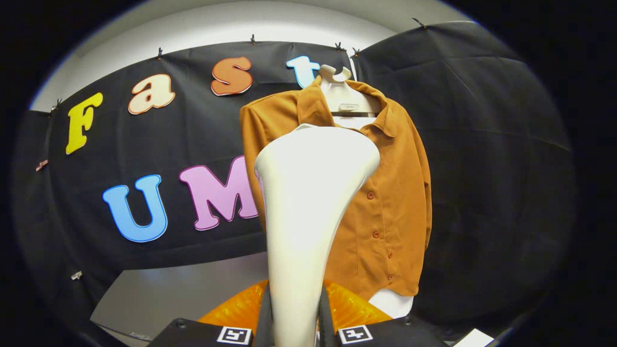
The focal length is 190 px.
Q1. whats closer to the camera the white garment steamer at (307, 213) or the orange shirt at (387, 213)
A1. Pretty sure it's the white garment steamer.

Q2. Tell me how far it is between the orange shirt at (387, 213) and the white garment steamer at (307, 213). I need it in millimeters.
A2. 348 millimeters or so.

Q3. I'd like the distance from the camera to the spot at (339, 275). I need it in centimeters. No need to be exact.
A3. 35 centimeters from the camera.

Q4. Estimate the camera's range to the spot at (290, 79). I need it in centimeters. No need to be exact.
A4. Somewhere near 94 centimeters.

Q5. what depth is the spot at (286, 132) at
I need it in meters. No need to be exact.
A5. It's about 0.35 meters away.

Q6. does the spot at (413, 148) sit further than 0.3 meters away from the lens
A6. yes

